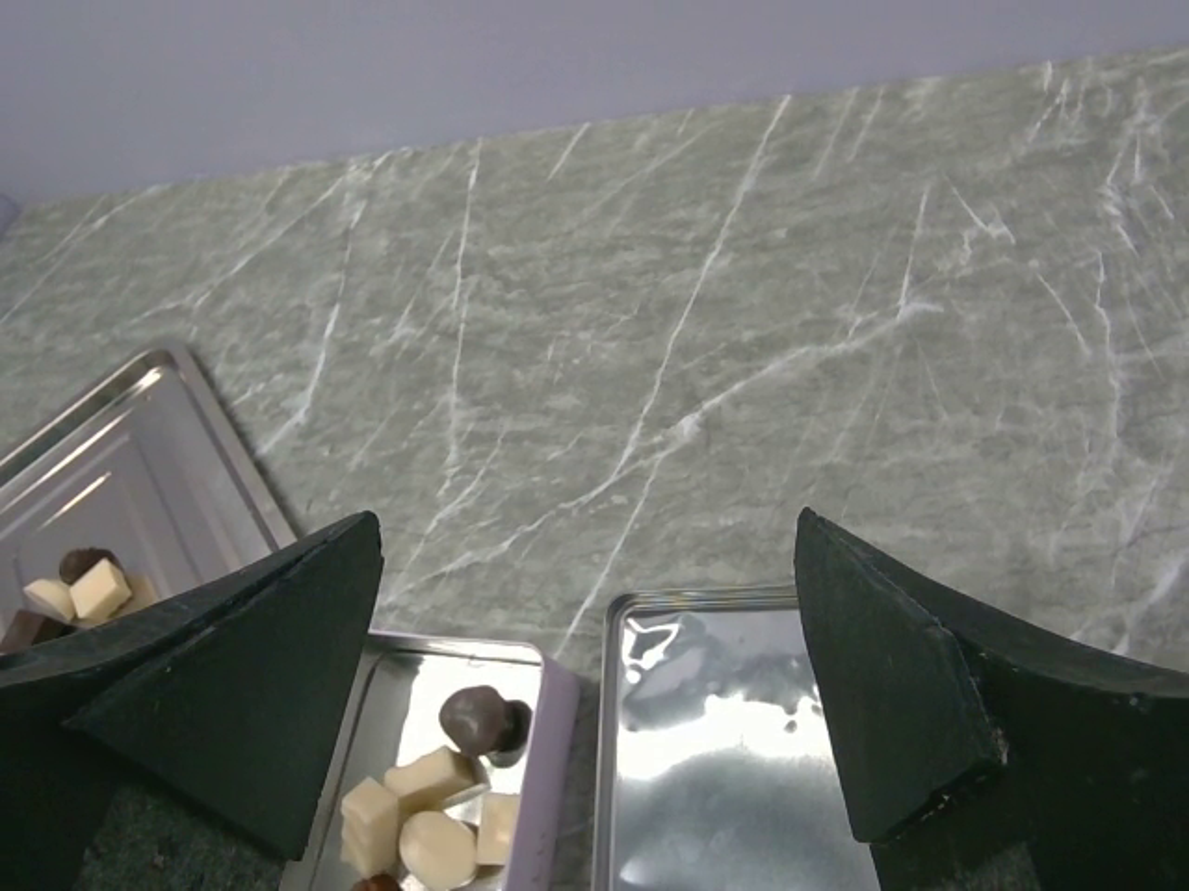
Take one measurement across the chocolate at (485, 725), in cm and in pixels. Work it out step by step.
True size ≈ 2.9 cm
Edges: (481, 685), (489, 752)
Size in the image = √((489 - 481)² + (752 - 685)²) = 67 px
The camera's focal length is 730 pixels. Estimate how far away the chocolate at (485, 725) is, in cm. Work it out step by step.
Distance = focal length × true size / size in the image = 730 × 2.9 / 67 = 31.6 cm
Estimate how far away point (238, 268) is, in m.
0.592
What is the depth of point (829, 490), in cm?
36.0
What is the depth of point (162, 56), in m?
0.580
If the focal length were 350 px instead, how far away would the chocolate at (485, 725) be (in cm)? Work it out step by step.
Distance = focal length × true size / size in the image = 350 × 2.9 / 67 = 15.1 cm
